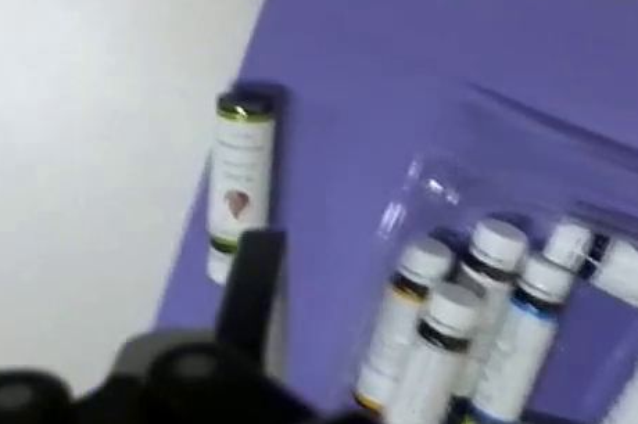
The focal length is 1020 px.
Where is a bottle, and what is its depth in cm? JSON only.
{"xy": [545, 280], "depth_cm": 43.2}
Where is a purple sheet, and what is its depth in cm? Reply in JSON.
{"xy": [416, 10], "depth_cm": 41.7}
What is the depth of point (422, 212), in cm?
44.3
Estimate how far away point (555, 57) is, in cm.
42.6
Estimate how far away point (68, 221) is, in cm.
43.9
